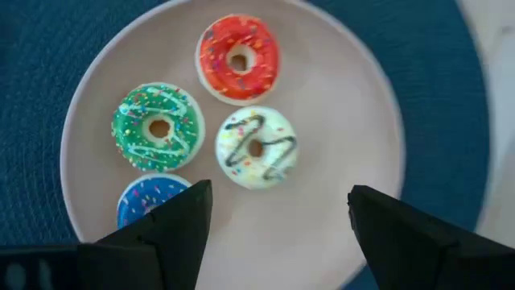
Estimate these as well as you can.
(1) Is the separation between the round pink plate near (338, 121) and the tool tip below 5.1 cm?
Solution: No
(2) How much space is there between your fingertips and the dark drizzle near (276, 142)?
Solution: About 4.4 cm straight-line.
